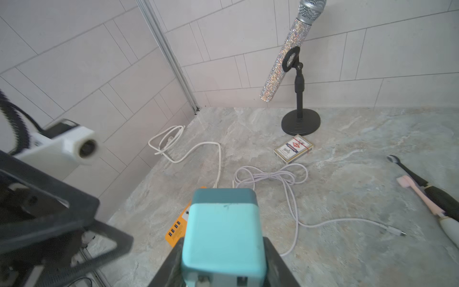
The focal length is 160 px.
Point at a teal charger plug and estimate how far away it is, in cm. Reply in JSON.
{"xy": [223, 258], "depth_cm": 7.8}
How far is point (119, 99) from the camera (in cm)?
60.4
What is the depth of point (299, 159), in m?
0.448
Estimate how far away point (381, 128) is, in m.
0.422
